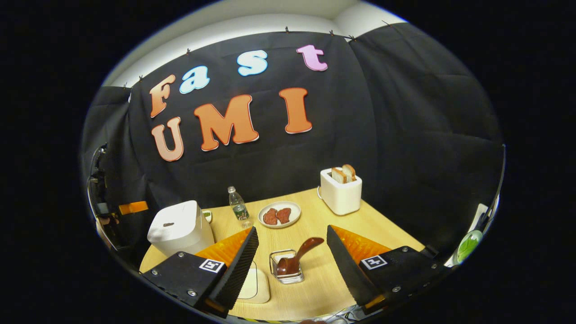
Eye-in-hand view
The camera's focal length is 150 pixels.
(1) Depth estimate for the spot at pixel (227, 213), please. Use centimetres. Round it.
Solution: 71 centimetres
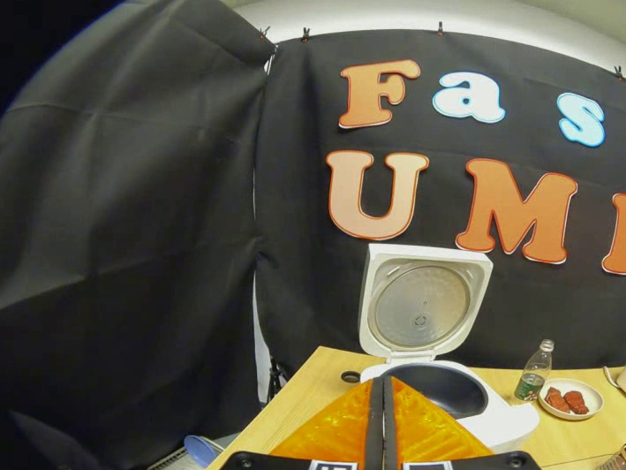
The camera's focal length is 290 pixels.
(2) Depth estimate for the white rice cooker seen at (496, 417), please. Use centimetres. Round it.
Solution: 23 centimetres
